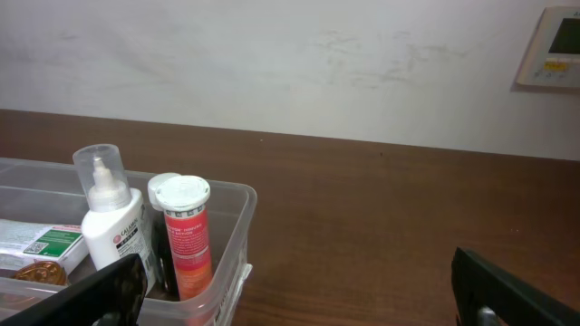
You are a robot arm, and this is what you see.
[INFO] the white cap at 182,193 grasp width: 3 cm.
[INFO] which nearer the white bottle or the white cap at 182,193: The white cap.
